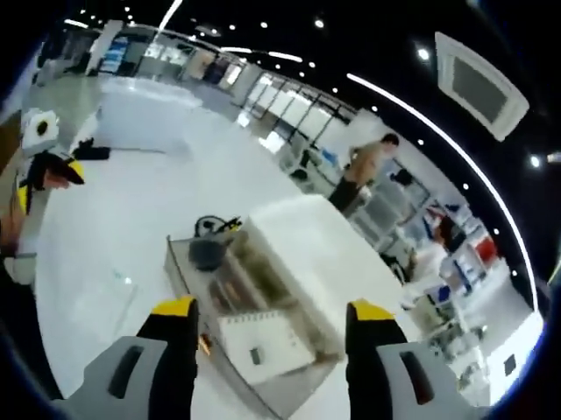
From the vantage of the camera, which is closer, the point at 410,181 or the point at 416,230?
the point at 410,181

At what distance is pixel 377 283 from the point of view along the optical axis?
0.22m

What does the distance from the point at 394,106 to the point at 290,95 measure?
2.96 metres

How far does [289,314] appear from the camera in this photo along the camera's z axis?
197 mm

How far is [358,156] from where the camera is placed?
6.458 ft

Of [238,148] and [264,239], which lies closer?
[264,239]

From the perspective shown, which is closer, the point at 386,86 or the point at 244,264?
the point at 244,264

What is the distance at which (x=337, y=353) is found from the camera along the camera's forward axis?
15.7 centimetres

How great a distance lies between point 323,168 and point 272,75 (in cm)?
433.3

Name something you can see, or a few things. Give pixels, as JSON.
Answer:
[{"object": "clear drawer organiser", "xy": [263, 289]}]

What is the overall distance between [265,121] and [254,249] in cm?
577.3

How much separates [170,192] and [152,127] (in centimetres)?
27.5

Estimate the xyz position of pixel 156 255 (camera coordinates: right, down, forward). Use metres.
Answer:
(-0.257, 0.084, 0.335)

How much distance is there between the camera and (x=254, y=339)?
17.3 centimetres

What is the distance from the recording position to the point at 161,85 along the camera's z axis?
522mm

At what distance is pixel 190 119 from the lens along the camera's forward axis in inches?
42.38

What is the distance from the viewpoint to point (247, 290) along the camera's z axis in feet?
0.80

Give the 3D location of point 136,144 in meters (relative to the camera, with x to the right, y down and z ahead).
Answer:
(-0.522, -0.270, 0.511)
